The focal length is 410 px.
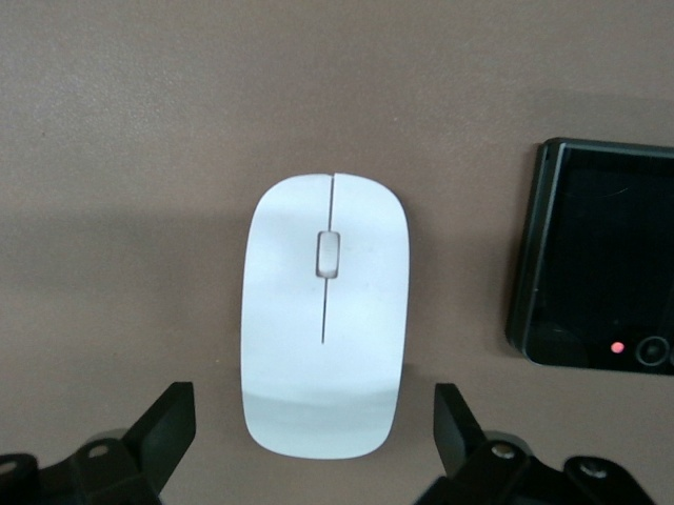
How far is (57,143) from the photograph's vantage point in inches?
5.87

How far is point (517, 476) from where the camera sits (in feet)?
0.32

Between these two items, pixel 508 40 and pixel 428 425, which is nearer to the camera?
pixel 508 40

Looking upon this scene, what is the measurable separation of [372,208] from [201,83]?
7.7 cm

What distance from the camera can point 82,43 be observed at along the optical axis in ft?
0.47

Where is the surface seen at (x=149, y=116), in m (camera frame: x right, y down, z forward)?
(-0.070, -0.051, 0.148)

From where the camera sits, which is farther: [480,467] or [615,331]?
[615,331]

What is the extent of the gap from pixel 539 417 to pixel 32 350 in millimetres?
209

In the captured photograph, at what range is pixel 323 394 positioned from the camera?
0.461ft

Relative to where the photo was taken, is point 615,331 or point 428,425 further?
point 428,425

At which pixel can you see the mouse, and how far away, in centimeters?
(324, 331), 13.6 centimeters

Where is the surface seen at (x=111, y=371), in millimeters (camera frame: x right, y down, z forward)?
(-93, 47, 164)

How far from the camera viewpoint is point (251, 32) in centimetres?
14.3

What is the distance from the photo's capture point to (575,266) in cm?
14.2

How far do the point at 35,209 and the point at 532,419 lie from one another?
8.40 inches

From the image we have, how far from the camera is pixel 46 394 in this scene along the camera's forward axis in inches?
6.53

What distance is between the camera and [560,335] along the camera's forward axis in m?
0.15

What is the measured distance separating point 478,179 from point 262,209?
0.262 feet
